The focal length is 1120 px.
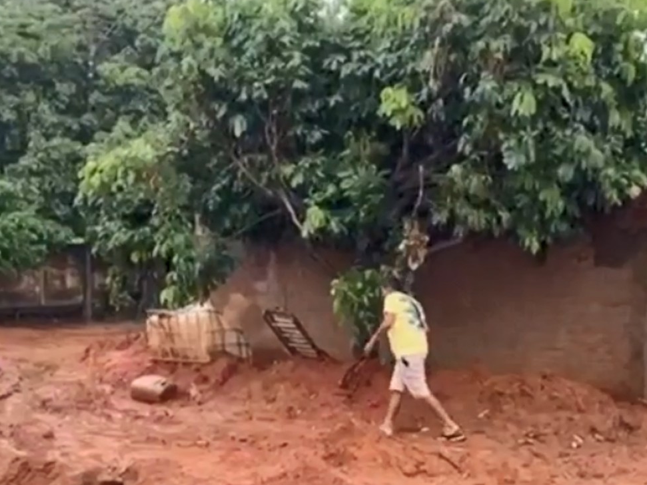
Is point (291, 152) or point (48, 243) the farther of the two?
point (48, 243)

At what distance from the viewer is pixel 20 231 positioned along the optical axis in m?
18.5

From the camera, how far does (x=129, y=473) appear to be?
8160 mm

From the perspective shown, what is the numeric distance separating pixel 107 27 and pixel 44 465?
14.1 meters

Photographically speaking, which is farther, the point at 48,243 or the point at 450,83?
the point at 48,243

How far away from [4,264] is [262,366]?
812cm

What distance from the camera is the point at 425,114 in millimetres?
9679

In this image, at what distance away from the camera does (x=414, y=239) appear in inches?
383

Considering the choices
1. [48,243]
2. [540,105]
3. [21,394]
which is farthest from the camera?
[48,243]

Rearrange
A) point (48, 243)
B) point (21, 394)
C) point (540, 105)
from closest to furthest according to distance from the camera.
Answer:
point (540, 105) → point (21, 394) → point (48, 243)

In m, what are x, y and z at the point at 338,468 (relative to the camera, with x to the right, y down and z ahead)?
(0.11, 1.64, 8.12)

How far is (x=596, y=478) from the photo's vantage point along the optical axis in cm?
798

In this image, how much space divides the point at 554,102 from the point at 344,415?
3173 mm

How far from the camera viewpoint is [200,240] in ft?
37.2

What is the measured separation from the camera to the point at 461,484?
7829 millimetres

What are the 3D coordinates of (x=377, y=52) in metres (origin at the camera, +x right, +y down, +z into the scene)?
(0.46, -1.66, 9.94)

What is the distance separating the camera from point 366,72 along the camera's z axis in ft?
32.7

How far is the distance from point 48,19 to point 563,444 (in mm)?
14504

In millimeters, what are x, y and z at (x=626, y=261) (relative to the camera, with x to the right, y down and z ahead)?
(2613, 171, 10006)

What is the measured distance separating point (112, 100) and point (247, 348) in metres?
9.23

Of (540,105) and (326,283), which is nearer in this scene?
(540,105)

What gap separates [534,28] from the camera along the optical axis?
9221 mm

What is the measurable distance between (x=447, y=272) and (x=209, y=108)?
275 cm
